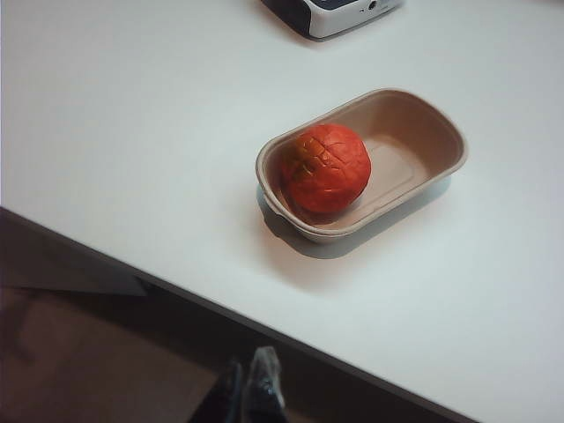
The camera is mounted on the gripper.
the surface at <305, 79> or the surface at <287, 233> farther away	The surface at <305, 79>
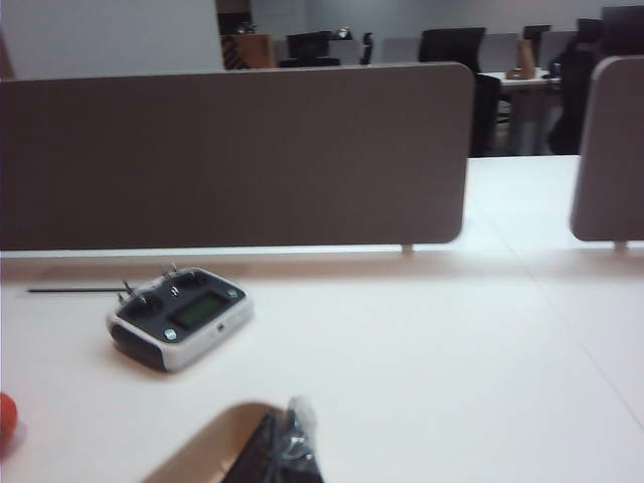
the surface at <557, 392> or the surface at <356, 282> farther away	The surface at <356, 282>
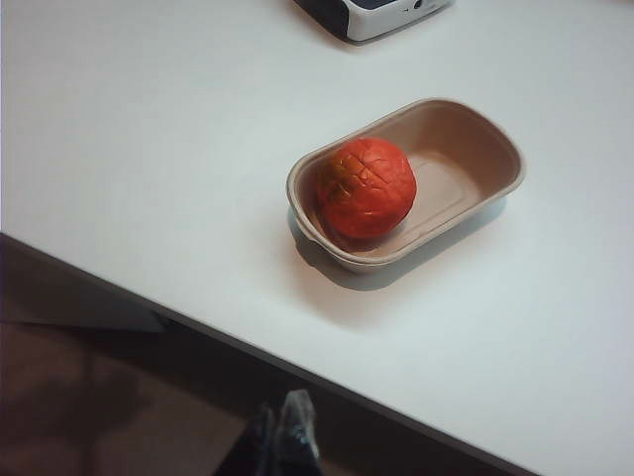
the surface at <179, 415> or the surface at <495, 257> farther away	The surface at <179, 415>
